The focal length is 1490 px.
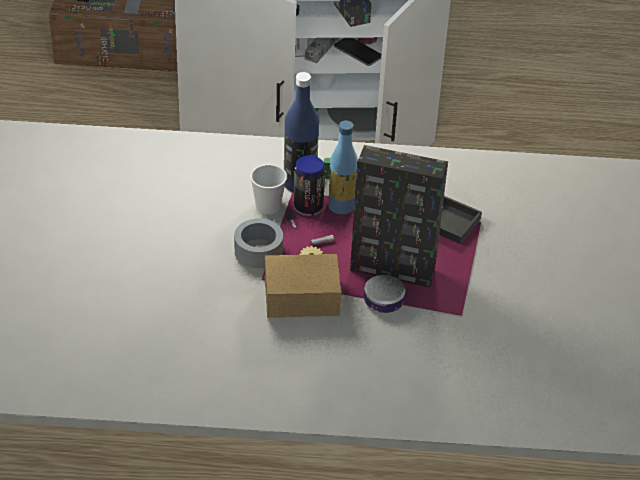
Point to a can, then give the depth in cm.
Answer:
(384, 294), 308.1 cm

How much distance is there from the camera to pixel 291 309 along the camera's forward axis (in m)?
3.057

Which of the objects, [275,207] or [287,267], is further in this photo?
[275,207]

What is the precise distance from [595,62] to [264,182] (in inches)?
88.92

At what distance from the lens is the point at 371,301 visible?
3.078 metres

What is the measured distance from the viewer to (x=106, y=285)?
10.255ft

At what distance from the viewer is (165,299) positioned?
3102 mm

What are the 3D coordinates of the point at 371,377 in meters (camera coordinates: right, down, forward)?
(0.103, 0.274, 2.965)

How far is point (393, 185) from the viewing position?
2983 mm

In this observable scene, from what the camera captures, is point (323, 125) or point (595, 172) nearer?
point (595, 172)

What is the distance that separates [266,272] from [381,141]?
4.784ft

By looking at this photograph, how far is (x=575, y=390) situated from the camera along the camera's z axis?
9.707ft

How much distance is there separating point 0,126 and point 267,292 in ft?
2.879

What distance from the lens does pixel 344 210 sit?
10.824 feet

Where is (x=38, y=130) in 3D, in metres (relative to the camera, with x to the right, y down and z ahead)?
(-0.660, -0.257, 3.485)

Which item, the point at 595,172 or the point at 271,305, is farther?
the point at 595,172

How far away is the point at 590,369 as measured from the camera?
300.0 cm

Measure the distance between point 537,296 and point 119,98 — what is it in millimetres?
2244
